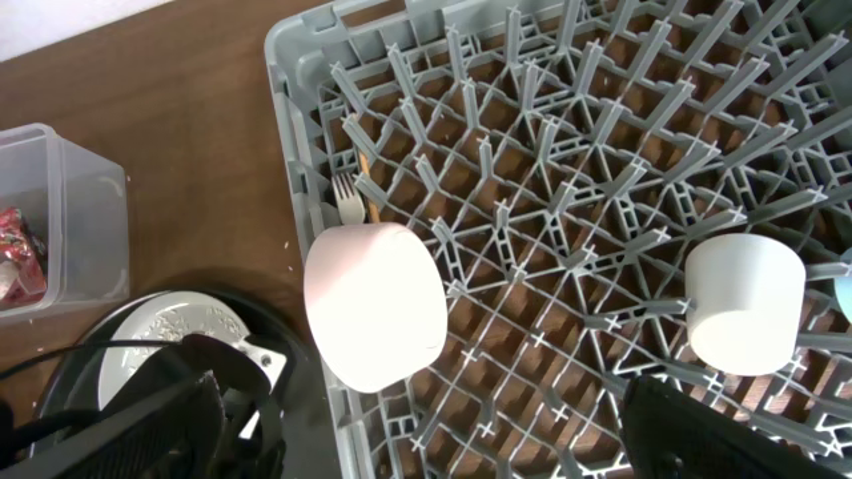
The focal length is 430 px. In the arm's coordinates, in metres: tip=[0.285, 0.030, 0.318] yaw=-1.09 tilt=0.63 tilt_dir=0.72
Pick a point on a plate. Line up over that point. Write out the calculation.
Plate: at (181, 313)
Going straight down, the gripper lands at: (482, 339)
Offset right in the image: about -0.314 m
Offset up in the image: about 0.021 m
Image right, in the arm's axes = (cos(yaw), sin(yaw)) = (cos(-1.09), sin(-1.09)) = (0.462, -0.887)
Image up, in the arm's axes = (-sin(yaw), cos(yaw)) = (0.887, 0.462)
Move = offset right * image right + offset up * image up = -0.314 * (0.462, -0.887) + 0.021 * (0.887, 0.462) = (-0.126, 0.288) m
New position = tip + move = (0.285, 0.030) + (-0.126, 0.288) = (0.159, 0.318) m
Length of the move = sqrt((-0.126)^2 + 0.288^2) = 0.314 m
Lined up before moving (within 0.02 m)? 0.314 >= 0.02, so no
